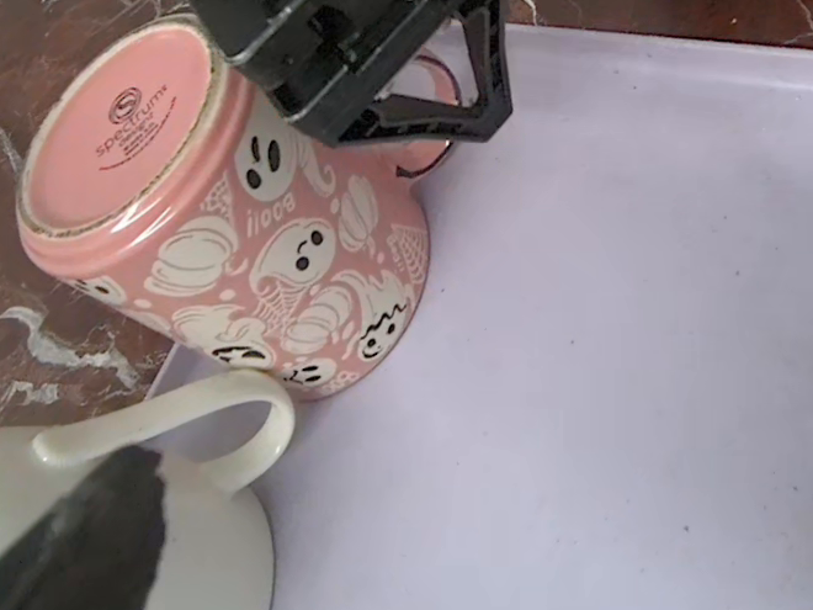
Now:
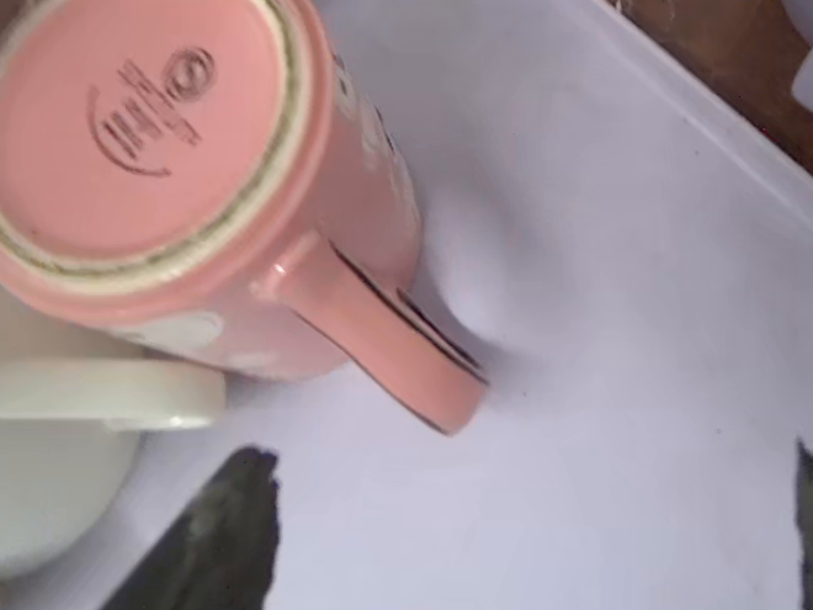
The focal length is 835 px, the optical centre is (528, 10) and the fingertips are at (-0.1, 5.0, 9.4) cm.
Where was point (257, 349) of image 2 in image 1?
[295, 328]
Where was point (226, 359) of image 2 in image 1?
[274, 349]
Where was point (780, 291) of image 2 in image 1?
[739, 138]
